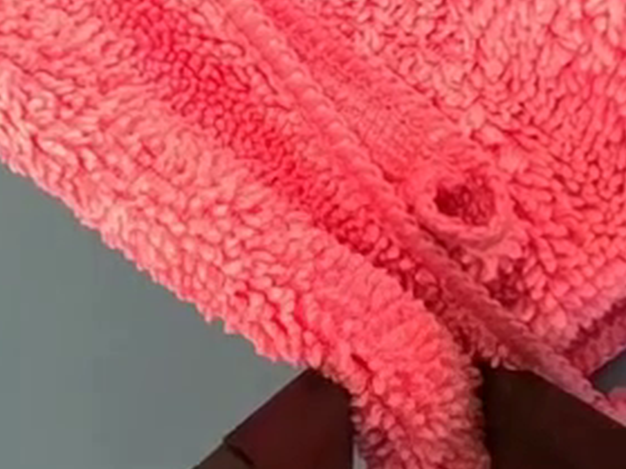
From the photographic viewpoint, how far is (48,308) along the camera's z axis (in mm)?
157

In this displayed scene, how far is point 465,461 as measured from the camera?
0.09 m

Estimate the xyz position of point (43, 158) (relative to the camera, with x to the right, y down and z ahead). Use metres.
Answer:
(-0.035, -0.010, 0.097)

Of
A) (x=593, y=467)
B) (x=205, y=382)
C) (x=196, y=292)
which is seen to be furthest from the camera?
(x=205, y=382)

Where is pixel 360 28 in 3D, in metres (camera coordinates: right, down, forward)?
(0.007, -0.029, 0.104)

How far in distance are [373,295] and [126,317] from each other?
71 millimetres

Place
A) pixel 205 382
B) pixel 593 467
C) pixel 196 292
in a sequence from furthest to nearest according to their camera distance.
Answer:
pixel 205 382
pixel 196 292
pixel 593 467

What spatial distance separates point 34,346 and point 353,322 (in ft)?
0.32

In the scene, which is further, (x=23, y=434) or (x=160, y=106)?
(x=23, y=434)

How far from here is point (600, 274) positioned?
90mm

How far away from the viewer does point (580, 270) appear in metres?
0.09

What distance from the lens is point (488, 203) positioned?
95 millimetres

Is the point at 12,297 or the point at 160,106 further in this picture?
the point at 12,297

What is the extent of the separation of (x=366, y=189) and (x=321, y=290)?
0.02 meters

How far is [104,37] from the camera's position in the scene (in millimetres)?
105

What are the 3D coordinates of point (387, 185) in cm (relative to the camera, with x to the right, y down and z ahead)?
(1.0, -0.6, 9.7)

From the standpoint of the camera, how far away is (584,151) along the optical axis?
91 millimetres

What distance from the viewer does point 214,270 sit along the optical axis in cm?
9.2

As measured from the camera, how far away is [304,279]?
9.0cm

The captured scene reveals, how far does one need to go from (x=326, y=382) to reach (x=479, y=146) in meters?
0.04

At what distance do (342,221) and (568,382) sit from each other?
3.7 cm

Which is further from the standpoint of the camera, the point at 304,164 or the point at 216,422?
the point at 216,422

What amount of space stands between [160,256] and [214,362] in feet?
0.16
